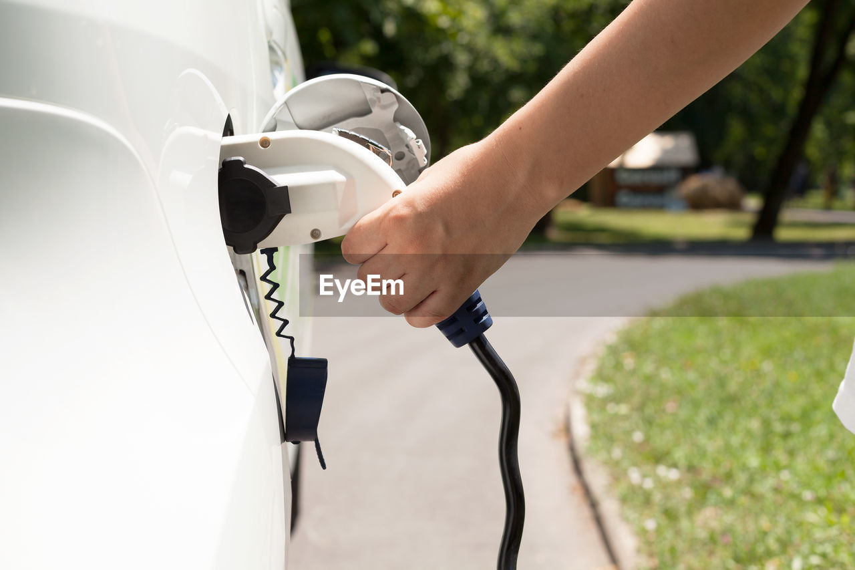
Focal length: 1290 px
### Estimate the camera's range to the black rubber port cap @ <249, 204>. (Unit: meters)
About 0.758 meters.

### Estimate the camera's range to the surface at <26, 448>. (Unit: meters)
About 0.620 meters.

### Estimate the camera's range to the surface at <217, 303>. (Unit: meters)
About 0.715 meters.

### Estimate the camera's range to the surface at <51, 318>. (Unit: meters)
About 0.643 meters.

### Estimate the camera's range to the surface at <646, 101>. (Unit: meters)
About 0.775 meters.

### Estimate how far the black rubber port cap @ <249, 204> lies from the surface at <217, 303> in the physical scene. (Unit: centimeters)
About 7.3 centimeters.

